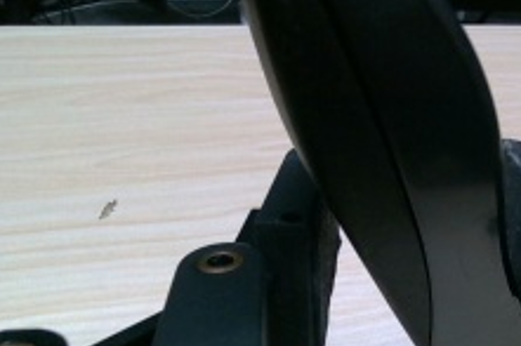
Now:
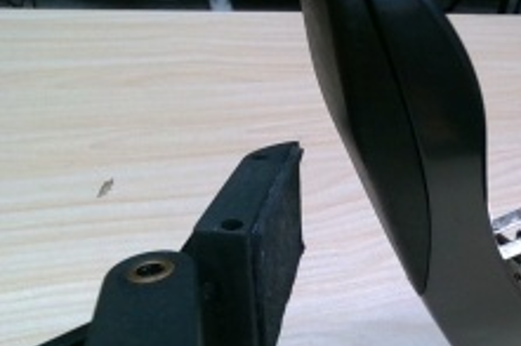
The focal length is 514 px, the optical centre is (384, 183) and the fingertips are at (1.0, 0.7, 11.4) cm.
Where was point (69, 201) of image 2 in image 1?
[69, 223]
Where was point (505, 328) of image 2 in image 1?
out of view
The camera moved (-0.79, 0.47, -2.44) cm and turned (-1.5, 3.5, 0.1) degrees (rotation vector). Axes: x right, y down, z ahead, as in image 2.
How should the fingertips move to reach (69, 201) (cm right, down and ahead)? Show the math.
Same point in image 1: (69, 223)
Lens distortion: small
With the camera's turn undone = (69, 223) rotated by (1.5, -3.5, -0.1) degrees = (25, 211)
Shift in x = 25 - 69 = -44 px
Pixels from centre = 25 - 384 = -359 px
Depth = (focal length × move right - pixels from centre × move ahead) / shift = (514 × (-0.79) - (-359) × (-2.44)) / (-44) = (-406.06 - 875.96) / (-44) = -1282.02 / (-44) = 29.1 cm
Right of the camera ≈ -18.0 cm
Down from the camera ≈ 1.0 cm
Offset = (right, down, depth) - fingertips = (-18.0, 1.0, 29.1) - (1.0, 0.7, 11.4) = (-19.0, 0.3, 17.7) cm
Would closing now pinch that exact spot? no
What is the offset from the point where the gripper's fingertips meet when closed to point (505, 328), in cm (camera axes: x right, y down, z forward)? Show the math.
Same point in image 1: out of view, so can't triangulate
Depth ≈ 15.0 cm
Right of the camera = (x - centre x) × depth / focal length = (505 - 384) × 15.0 / 514 = 3.5 cm
Down from the camera = (y - centre y) × depth / focal length = (328 - 183) × 15.0 / 514 = 4.2 cm
Offset = (right, down, depth) - fingertips = (3.5, 4.2, 15.0) - (1.0, 0.7, 11.4) = (2.5, 3.5, 3.6) cm
Would closing now pinch that exact spot? no
